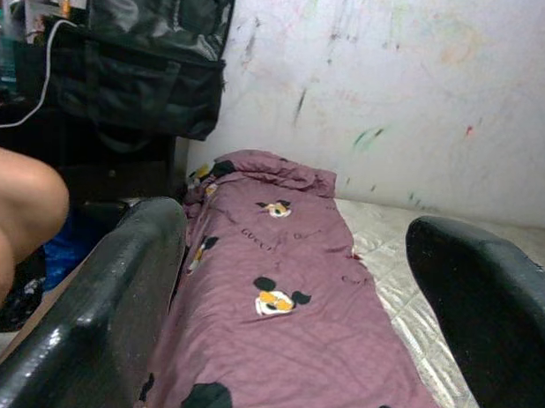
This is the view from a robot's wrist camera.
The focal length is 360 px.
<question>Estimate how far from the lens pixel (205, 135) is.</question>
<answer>41.7 inches.</answer>
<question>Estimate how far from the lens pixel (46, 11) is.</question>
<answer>42.9 inches.</answer>
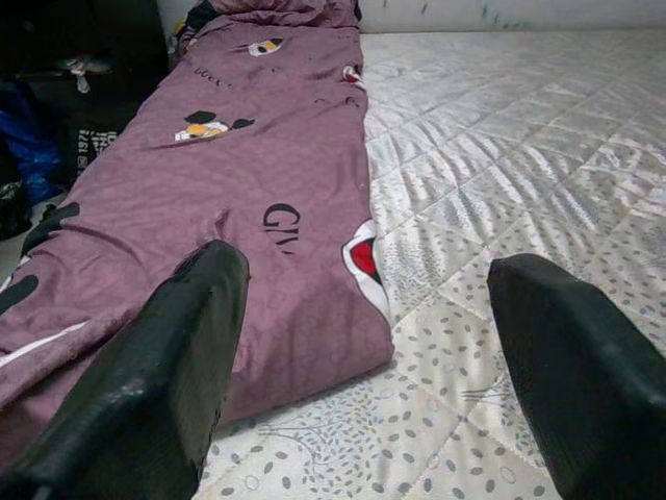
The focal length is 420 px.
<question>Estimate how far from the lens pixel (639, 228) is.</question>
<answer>20.2 inches.</answer>
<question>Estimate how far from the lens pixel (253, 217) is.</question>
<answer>20.0 inches.</answer>
